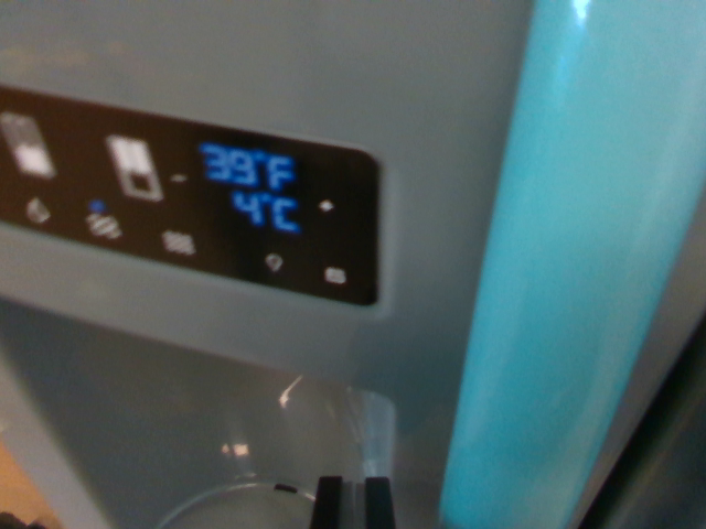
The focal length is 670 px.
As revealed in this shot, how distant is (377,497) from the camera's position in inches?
5.24
